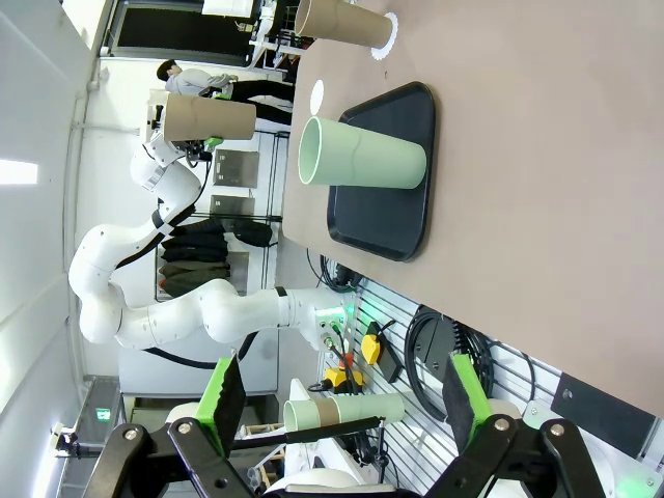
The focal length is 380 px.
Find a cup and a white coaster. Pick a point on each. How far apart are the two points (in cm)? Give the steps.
Cup: pixel (339, 155), depth ≈ 43.4 cm
White coaster: pixel (379, 54), depth ≈ 61.6 cm
Gap across the image ≈ 26.3 cm
Depth gap = 61.6 - 43.4 = 18.2 cm
Distance = sqrt(gap across the image^2 + depth gap^2) = sqrt(26.3^2 + 18.2^2) = 32.0 cm
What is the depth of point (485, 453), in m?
0.085
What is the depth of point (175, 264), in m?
3.898
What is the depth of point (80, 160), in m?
3.535
